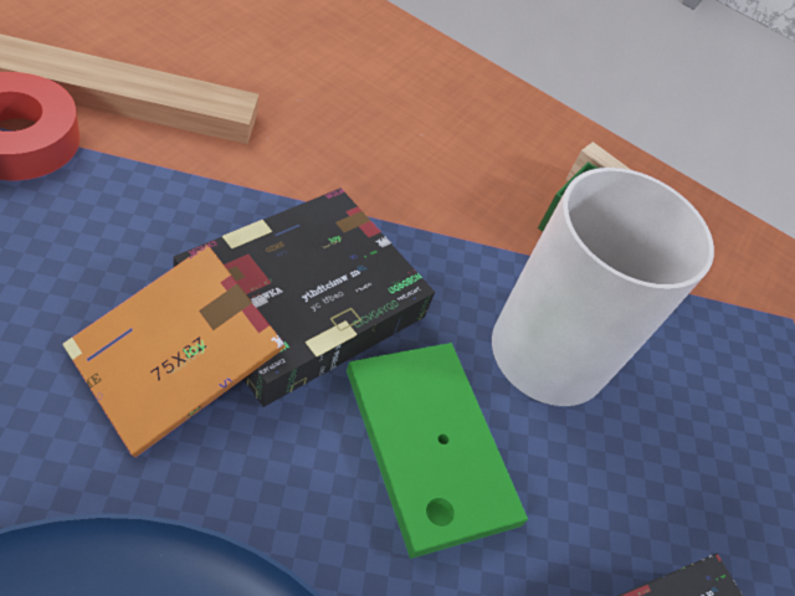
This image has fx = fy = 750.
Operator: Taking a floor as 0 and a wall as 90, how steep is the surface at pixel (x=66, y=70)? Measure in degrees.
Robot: 0
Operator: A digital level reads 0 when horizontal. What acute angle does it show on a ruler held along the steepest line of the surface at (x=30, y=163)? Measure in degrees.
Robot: 90
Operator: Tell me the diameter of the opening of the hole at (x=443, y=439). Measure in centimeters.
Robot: 0.5
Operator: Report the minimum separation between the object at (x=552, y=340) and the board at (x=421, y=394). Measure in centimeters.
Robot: 2.4
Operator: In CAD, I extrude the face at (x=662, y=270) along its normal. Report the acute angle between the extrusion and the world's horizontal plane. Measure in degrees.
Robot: 1
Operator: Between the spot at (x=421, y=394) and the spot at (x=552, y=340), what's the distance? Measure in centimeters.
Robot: 6.7
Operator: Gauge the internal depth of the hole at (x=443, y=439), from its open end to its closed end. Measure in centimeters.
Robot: 0.7
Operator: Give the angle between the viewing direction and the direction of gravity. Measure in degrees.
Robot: 39
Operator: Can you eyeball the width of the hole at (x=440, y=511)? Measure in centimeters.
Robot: 1.3
